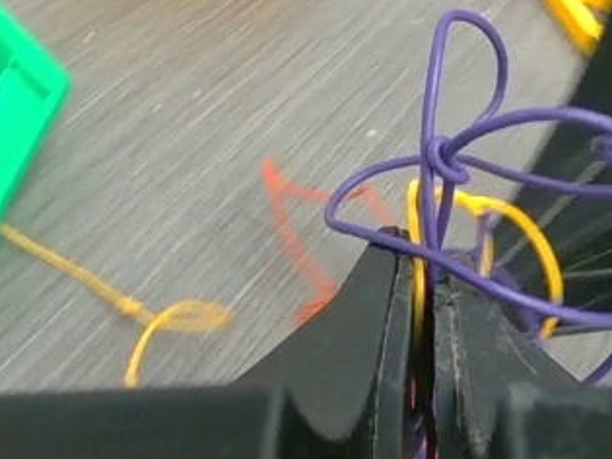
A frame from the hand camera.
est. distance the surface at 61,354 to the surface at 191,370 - 50mm
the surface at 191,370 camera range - 358mm
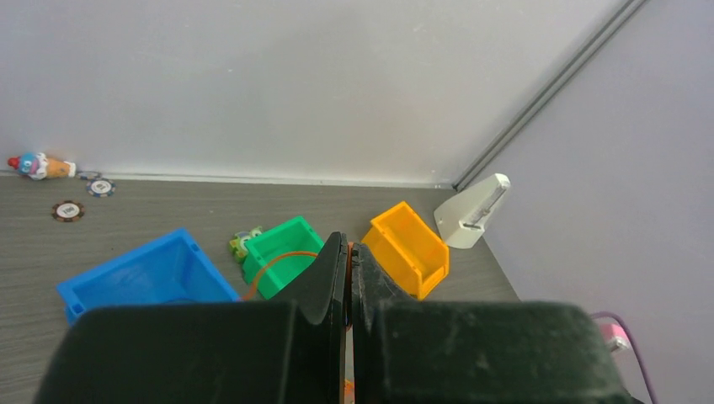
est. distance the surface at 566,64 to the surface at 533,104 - 109mm
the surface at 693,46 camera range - 656mm
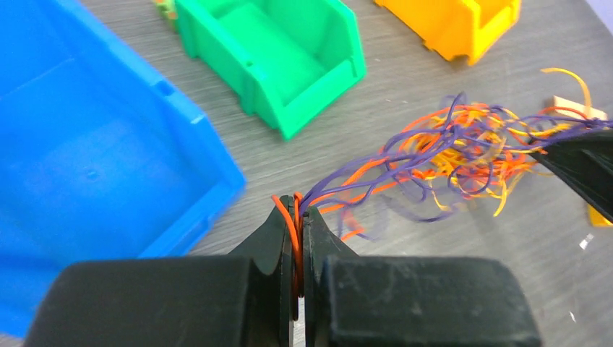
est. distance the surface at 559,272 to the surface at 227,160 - 359mm
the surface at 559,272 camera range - 328mm
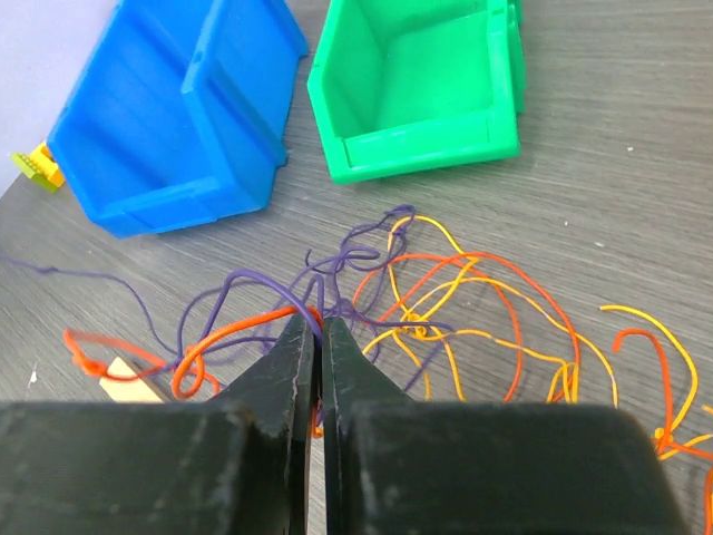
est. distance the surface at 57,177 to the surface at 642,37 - 588mm
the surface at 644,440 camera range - 35mm
